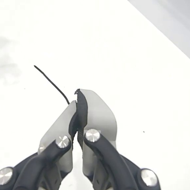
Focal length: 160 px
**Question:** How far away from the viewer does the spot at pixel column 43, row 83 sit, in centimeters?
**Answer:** ~33.2 cm

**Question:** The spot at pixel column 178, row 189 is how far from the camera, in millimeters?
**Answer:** ~281 mm

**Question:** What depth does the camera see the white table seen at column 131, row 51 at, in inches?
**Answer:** ~15.7 in

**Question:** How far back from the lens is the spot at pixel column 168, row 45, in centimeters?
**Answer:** ~42.0 cm

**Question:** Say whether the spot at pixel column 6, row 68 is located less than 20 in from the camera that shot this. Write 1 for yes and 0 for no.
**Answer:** 1

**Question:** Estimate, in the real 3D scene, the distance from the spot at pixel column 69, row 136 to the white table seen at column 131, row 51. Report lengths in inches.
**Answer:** ~13.8 in

